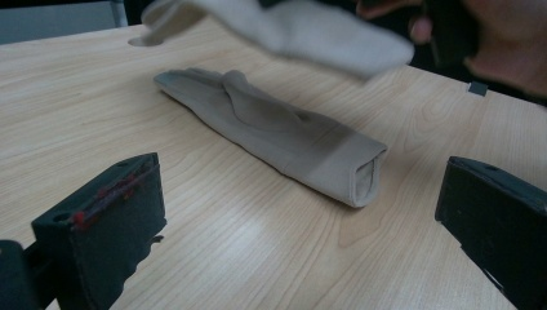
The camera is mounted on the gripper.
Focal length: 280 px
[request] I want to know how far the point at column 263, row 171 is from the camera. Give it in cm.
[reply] 21.1 cm
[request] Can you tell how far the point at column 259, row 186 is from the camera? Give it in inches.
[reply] 7.8 in
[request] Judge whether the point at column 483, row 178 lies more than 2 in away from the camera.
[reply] yes
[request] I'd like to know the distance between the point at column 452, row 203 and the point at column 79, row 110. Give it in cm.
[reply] 29.4 cm
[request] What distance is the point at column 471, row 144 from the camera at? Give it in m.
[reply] 0.268 m
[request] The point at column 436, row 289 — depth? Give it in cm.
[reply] 14.9 cm
